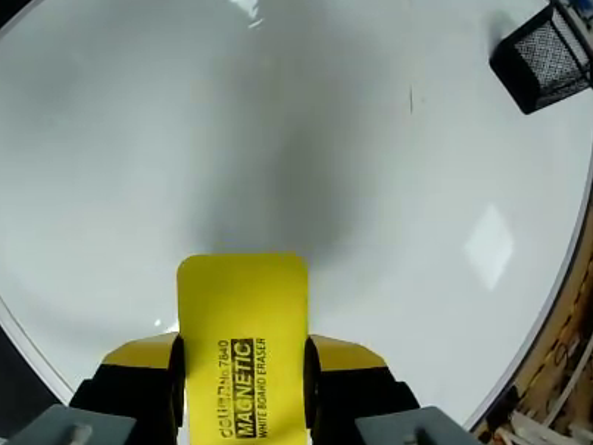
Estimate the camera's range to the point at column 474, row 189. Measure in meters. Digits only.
0.227
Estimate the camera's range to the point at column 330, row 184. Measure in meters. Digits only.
0.199
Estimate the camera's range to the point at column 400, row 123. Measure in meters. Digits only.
0.214
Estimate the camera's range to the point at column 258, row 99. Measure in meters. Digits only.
0.192
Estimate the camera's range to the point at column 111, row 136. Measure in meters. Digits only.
0.170
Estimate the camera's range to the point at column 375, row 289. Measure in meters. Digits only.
0.203
